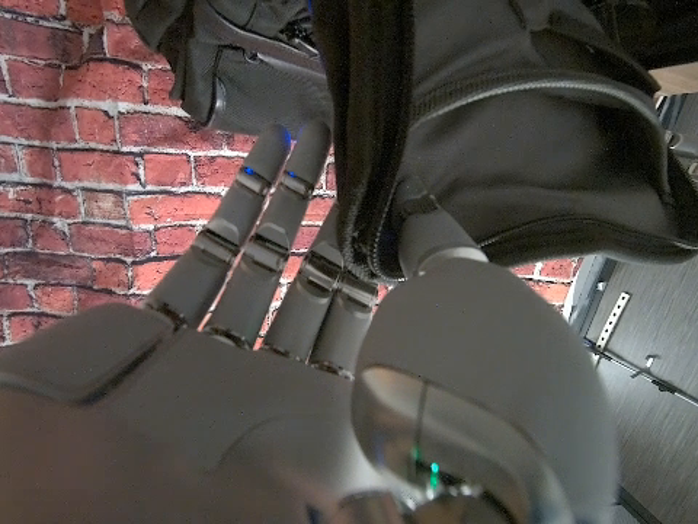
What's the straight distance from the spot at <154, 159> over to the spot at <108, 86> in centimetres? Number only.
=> 13.2
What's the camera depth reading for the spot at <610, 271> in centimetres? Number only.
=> 193.1
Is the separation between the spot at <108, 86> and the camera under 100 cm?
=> Yep
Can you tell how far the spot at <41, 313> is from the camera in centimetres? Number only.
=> 67.8
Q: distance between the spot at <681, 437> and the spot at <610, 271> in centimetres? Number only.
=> 77.1
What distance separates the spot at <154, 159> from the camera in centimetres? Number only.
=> 61.6
